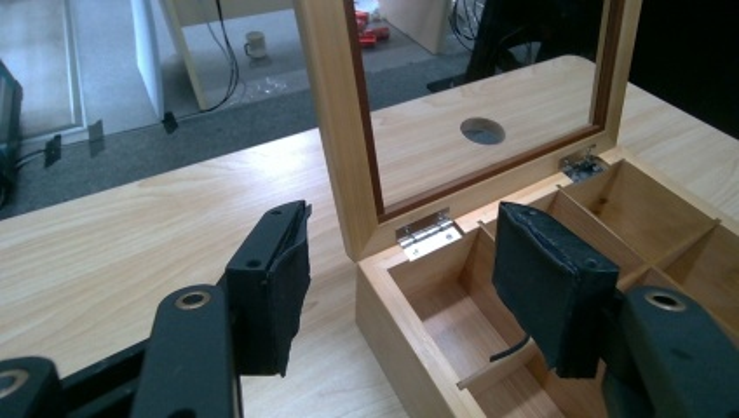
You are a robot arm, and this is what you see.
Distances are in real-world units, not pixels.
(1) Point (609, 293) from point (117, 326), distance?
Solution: About 11.4 in
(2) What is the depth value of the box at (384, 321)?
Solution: About 8.0 in
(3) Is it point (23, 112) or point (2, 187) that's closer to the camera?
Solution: Point (2, 187)
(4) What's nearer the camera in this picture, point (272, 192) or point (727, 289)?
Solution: Point (727, 289)
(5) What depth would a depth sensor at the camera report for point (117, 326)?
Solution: About 10.0 in
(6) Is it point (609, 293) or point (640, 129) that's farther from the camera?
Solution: Point (640, 129)
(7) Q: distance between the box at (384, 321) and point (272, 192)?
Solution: About 7.3 in
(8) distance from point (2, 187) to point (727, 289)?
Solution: About 64.3 in
